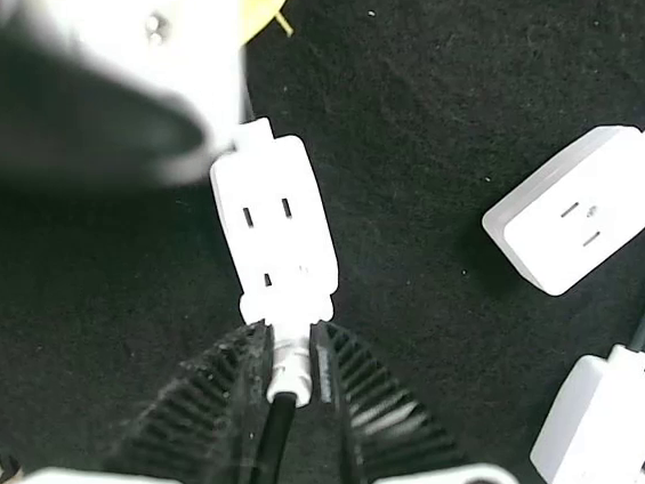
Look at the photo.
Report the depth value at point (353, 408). About 3.7 inches
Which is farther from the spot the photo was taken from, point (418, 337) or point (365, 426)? Point (418, 337)
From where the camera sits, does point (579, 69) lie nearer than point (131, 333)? Yes
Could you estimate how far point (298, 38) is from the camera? About 5.8 inches
